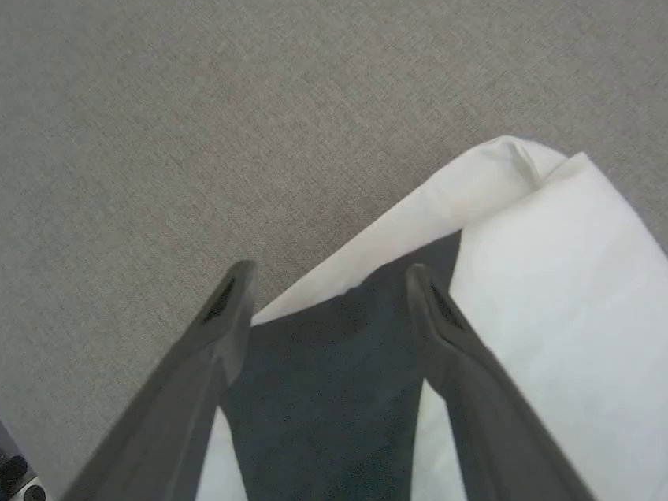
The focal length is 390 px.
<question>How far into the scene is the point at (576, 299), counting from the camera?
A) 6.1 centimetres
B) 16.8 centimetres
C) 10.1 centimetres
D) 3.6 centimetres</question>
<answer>B)</answer>
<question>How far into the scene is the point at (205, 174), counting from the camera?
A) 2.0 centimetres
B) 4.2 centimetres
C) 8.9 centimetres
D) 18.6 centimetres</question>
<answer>D)</answer>
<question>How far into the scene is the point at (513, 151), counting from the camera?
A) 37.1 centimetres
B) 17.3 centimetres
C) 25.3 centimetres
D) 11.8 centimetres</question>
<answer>B)</answer>
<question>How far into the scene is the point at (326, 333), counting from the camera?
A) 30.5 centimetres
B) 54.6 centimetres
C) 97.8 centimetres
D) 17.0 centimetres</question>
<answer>D)</answer>
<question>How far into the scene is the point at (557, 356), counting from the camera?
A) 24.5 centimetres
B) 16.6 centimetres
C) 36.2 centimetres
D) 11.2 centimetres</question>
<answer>B)</answer>
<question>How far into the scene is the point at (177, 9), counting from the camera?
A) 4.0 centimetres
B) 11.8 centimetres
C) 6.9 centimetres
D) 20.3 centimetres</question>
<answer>D)</answer>
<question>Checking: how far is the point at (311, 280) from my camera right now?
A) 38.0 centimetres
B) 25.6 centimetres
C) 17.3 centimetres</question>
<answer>C)</answer>
